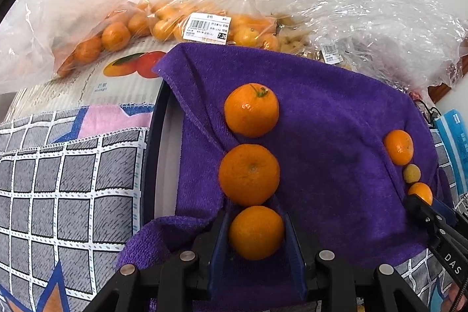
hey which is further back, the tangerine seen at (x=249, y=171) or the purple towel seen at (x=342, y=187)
The purple towel.

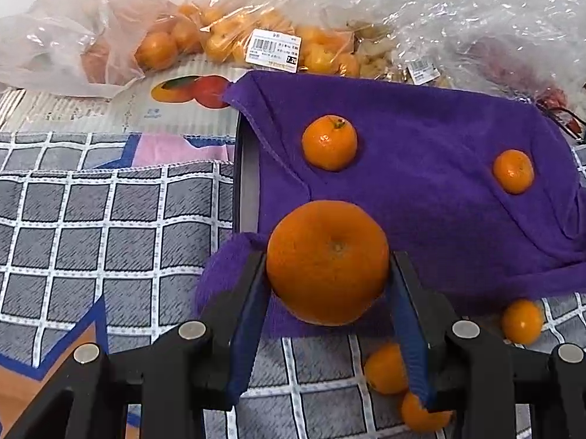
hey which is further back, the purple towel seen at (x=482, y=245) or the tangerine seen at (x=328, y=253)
The purple towel.

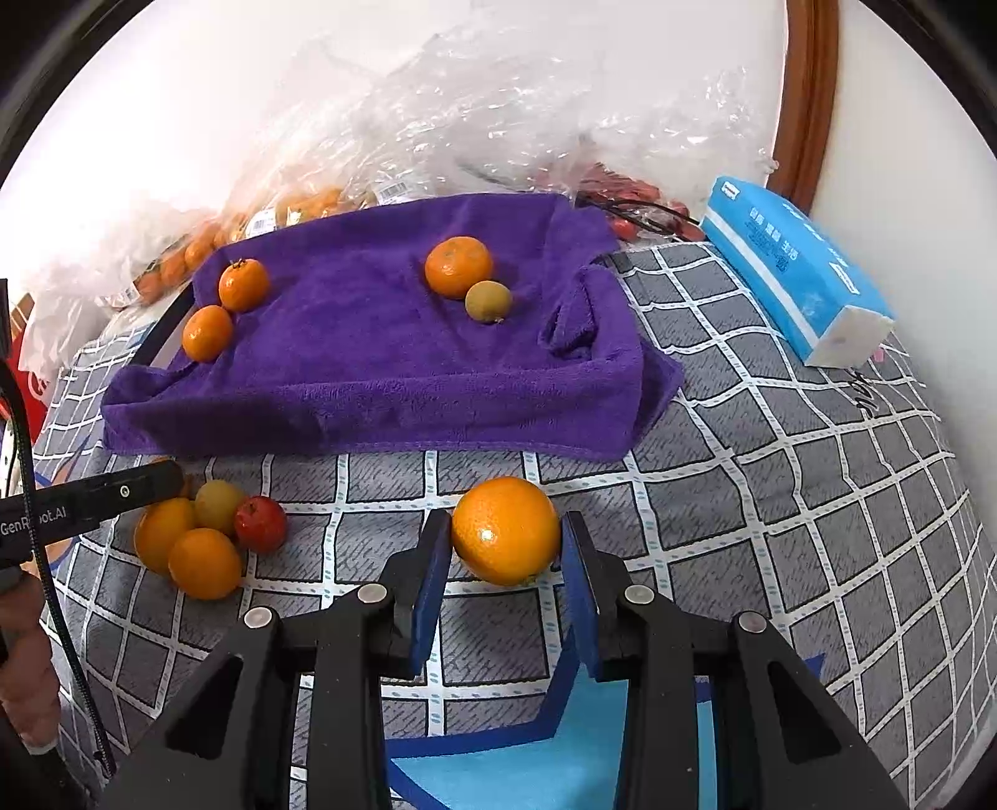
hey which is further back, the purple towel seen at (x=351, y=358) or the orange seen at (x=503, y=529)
The purple towel.

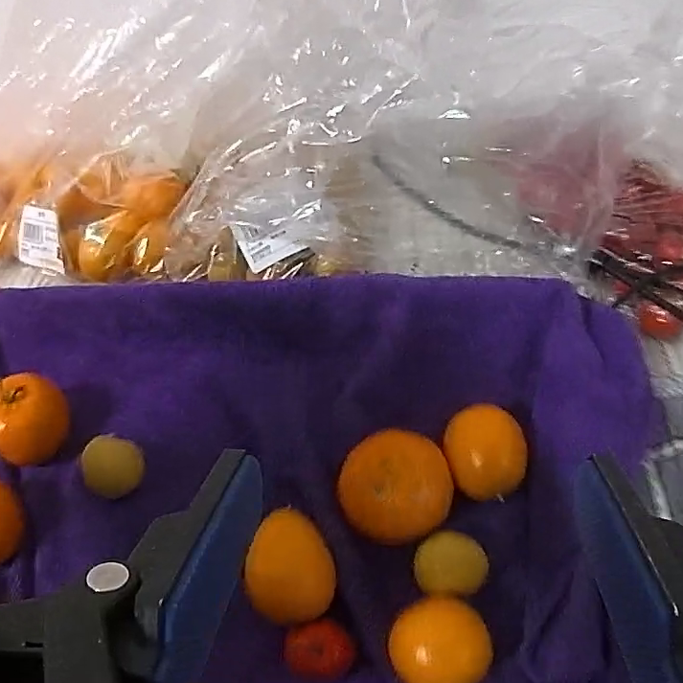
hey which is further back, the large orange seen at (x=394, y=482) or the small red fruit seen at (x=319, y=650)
The large orange.

